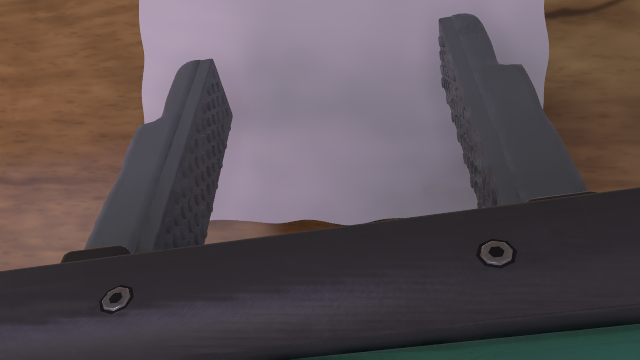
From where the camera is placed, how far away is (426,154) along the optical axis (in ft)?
0.60

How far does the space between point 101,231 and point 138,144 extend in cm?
2.8

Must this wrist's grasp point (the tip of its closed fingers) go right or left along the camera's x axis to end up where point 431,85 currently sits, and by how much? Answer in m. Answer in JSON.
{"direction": "right", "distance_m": 0.033}

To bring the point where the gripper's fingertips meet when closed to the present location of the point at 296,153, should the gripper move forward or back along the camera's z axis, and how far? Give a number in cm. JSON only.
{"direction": "forward", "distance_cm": 2.8}

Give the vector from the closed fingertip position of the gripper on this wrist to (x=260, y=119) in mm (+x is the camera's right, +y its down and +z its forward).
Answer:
(-22, 11, 29)

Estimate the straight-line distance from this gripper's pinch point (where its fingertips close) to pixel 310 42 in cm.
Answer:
3.1

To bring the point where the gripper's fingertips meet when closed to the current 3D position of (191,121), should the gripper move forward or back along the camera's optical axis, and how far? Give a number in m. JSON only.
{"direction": "back", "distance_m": 0.026}

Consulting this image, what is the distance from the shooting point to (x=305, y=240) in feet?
0.26

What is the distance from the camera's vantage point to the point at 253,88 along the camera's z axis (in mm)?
192

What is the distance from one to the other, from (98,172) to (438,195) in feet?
0.38

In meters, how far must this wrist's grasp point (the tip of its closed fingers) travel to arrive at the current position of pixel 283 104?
0.03

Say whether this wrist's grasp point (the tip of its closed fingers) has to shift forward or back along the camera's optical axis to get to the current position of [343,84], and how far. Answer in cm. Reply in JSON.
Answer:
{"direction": "forward", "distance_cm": 2.6}

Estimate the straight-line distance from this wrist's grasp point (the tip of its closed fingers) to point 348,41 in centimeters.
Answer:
3.0

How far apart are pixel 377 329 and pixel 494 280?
15mm

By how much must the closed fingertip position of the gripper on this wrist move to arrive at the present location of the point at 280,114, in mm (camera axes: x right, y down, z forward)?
(-16, 9, 28)

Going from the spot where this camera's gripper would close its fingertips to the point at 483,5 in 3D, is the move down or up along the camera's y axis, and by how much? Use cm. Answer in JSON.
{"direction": "up", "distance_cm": 2.4}

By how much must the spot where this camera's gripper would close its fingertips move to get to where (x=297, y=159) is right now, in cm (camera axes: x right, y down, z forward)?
(-1.0, 2.4, 2.8)

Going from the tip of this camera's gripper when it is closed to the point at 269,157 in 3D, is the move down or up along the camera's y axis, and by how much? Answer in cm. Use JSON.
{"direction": "down", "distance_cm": 2.3}

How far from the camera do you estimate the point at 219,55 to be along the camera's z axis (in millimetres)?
193

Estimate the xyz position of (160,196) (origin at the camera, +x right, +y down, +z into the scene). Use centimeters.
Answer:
(-3.2, 0.3, 11.6)
